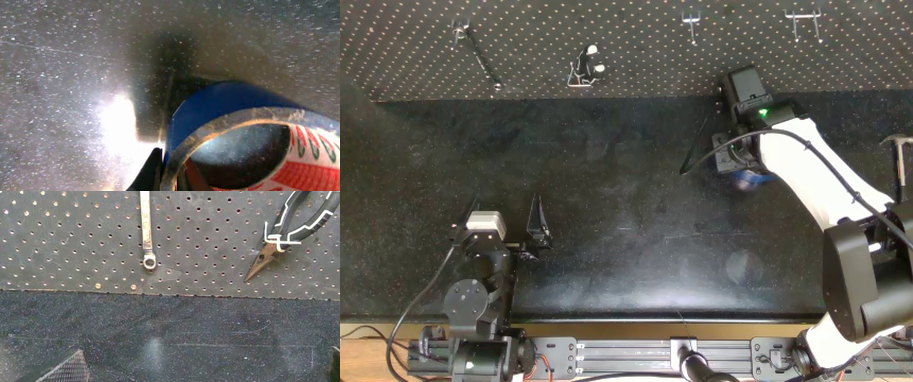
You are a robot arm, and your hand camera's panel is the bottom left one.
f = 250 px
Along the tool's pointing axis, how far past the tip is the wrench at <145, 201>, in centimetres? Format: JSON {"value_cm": 24.3}
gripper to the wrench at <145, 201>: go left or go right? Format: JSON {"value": "left"}
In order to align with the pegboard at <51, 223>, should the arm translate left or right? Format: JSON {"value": "left"}
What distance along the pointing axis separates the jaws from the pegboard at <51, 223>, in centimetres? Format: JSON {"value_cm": 23.8}
